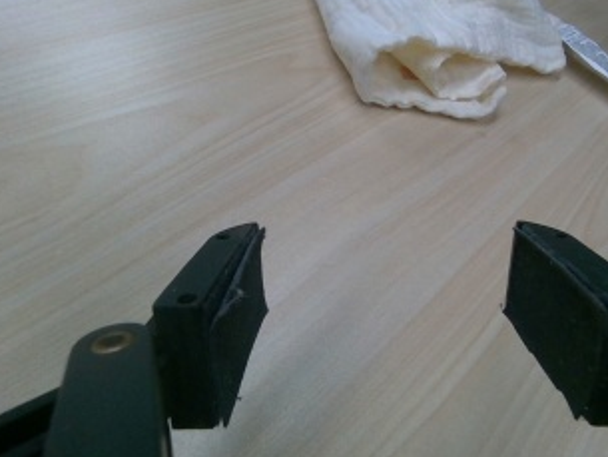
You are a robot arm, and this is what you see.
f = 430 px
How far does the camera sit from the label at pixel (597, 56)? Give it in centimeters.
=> 28.9
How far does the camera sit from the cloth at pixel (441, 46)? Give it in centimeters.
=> 22.7
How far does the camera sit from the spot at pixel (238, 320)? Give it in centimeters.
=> 8.6
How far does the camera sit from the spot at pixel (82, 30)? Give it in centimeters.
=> 23.9
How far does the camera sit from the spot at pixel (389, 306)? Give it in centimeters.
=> 16.9
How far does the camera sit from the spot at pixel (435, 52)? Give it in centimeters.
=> 23.0
